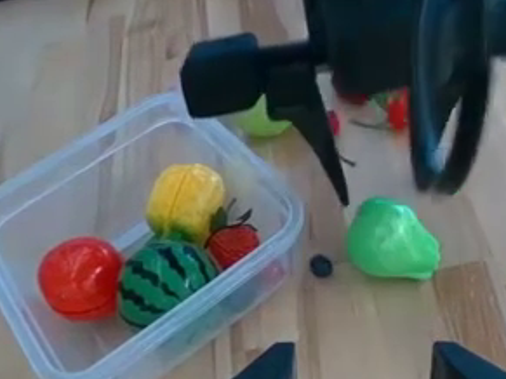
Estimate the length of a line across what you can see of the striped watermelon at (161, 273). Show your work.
Real size ≈ 5.9 cm
Edges: (118, 307), (197, 246)
Apparent size = √((197 − 118)² + (307 − 246)²) = 100 px
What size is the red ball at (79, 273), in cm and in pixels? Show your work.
Real size ≈ 5.2 cm
Edges: (79, 237), (79, 320)
Apparent size = 320 − 237 = 83 px
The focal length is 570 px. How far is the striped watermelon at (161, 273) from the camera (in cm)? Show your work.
Distance = focal length × real size ÷ apparent size = 570 × 5.9 ÷ 100 = 33.6 cm
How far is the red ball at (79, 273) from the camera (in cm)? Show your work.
Distance = focal length × real size ÷ apparent size = 570 × 5.2 ÷ 83 = 35.7 cm
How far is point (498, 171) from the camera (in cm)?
40.9
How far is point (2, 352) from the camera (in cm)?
37.8
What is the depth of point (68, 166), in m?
0.378
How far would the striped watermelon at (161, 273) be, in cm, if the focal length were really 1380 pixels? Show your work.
Distance = focal length × real size ÷ apparent size = 1380 × 5.9 ÷ 100 = 81.4 cm
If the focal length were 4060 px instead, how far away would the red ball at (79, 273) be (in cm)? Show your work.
Distance = focal length × real size ÷ apparent size = 4060 × 5.2 ÷ 83 = 254.4 cm
